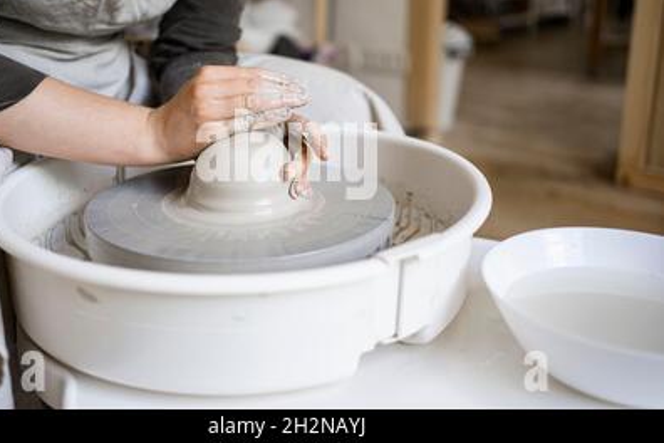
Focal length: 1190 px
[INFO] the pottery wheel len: 30.0 cm.
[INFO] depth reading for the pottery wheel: 115.3 cm.
